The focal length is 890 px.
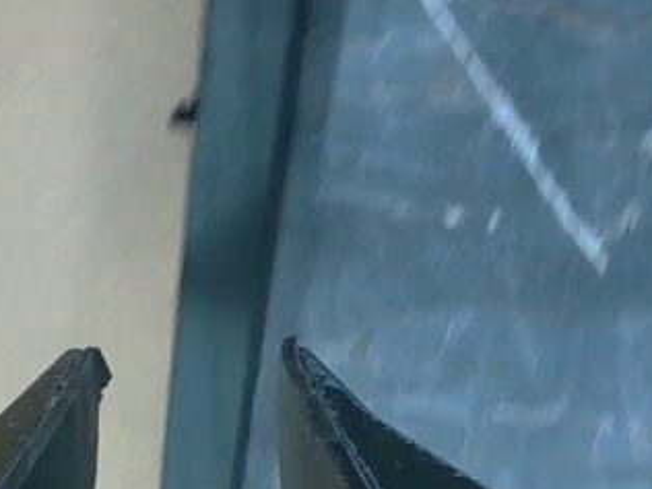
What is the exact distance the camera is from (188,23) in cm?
16.0

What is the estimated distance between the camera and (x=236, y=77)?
15.9 centimetres

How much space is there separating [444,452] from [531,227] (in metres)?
0.051

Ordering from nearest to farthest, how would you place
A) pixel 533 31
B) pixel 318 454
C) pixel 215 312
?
pixel 318 454, pixel 533 31, pixel 215 312

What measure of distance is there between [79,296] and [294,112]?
0.200 ft

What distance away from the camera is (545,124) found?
0.161m

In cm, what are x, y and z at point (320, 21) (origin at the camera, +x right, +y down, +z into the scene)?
(-0.2, -3.9, 15.9)

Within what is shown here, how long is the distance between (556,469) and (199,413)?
0.073 m

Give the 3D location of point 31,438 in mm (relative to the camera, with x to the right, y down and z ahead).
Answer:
(-33, 22, 96)

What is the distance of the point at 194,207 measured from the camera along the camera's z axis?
16.8 cm

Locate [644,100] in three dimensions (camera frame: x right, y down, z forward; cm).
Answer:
(5.2, -2.4, 15.8)

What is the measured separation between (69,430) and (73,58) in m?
0.087

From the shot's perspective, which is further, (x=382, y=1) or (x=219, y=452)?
(x=219, y=452)

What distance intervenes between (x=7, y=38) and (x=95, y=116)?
23 millimetres

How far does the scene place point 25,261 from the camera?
0.601ft

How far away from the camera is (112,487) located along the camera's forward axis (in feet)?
0.659

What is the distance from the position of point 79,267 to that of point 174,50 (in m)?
0.051

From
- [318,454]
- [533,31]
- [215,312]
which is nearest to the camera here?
[318,454]

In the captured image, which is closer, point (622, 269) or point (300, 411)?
point (300, 411)

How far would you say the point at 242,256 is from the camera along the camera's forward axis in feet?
0.562

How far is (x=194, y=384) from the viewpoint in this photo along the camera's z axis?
18.4cm

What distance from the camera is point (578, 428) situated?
18.1cm
